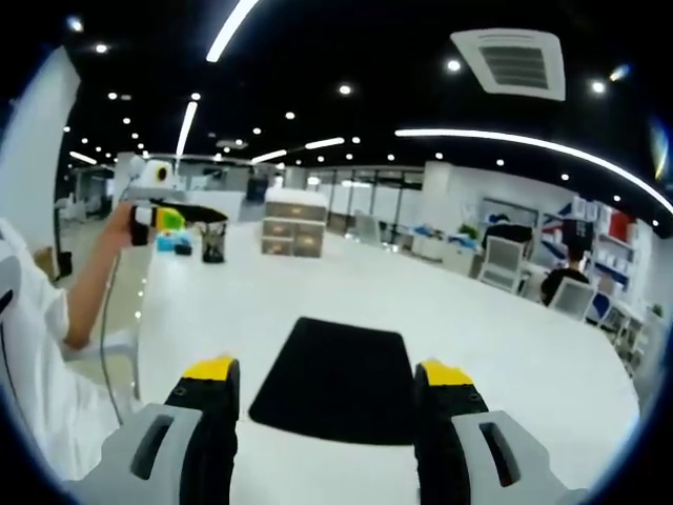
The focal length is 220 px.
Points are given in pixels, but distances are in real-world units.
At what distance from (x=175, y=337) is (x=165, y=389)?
0.118 metres

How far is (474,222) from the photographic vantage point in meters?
4.324

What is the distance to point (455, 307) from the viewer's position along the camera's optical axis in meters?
0.562

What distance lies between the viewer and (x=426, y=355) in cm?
34.4

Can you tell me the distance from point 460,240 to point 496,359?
2712 millimetres

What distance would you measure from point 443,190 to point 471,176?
84.2 centimetres

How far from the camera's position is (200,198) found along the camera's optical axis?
1.127 meters

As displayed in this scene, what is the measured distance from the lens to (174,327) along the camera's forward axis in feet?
1.000

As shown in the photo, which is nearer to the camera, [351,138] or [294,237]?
[294,237]

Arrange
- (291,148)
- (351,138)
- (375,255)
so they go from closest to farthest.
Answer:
(375,255), (351,138), (291,148)

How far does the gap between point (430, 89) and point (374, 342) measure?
10.959ft

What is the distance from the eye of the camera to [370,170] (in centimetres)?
555.3

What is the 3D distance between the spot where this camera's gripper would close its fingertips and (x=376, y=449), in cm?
15.3

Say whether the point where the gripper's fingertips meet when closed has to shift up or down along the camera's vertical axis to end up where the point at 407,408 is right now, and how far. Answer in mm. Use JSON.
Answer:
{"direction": "down", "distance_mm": 133}

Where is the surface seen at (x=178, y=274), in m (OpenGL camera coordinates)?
(-0.426, -0.037, -0.514)

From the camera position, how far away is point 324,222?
81.8 centimetres

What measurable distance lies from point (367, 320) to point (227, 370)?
389 mm

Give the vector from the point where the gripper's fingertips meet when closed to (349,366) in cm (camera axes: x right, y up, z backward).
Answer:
(1.6, -10.2, -17.7)

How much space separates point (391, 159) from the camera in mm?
5347

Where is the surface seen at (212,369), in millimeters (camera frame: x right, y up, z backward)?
(-56, -51, -85)

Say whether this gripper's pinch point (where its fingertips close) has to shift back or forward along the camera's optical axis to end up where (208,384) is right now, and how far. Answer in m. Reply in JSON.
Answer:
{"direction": "back", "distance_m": 0.053}

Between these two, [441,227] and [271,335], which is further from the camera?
[441,227]

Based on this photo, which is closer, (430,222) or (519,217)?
(519,217)

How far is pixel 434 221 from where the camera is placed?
501.7 centimetres

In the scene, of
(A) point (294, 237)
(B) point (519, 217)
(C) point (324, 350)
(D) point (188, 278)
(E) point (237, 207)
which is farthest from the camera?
(B) point (519, 217)

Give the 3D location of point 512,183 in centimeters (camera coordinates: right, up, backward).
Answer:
(404.5, 172.2, -353.5)

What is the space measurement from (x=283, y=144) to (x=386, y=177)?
9.551ft
